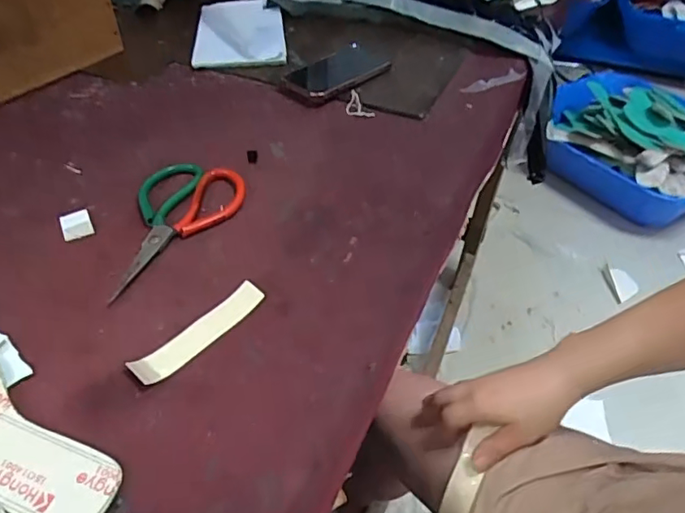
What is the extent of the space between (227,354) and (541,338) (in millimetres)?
1076

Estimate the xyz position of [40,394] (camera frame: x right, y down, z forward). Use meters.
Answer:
(-0.222, 0.101, 0.396)

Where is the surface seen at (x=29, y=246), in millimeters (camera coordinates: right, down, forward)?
(-291, -9, 501)

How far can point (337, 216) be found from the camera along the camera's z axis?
55.5 cm

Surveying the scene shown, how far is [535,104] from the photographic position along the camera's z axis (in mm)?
823

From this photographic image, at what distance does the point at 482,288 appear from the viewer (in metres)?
1.321

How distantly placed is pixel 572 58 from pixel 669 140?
1.930ft

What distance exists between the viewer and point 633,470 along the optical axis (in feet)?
1.447

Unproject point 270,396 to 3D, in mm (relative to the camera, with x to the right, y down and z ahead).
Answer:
(-53, 103, 406)

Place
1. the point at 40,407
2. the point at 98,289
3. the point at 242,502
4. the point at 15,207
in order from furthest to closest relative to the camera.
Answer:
1. the point at 15,207
2. the point at 98,289
3. the point at 40,407
4. the point at 242,502

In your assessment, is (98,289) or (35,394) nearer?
(35,394)

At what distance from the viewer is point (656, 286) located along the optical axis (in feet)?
4.783

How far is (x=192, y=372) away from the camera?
1.362ft

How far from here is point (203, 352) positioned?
0.429m

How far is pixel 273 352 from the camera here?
0.431 meters

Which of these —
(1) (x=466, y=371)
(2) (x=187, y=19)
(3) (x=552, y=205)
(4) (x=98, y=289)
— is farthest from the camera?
(3) (x=552, y=205)

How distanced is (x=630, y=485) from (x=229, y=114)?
555 millimetres

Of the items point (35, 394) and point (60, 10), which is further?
point (60, 10)

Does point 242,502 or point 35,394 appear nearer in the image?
point 242,502

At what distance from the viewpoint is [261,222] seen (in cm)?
53.9

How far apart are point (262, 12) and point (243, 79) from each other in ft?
0.500

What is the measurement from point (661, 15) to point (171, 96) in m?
1.988

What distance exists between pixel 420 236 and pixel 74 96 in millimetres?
484
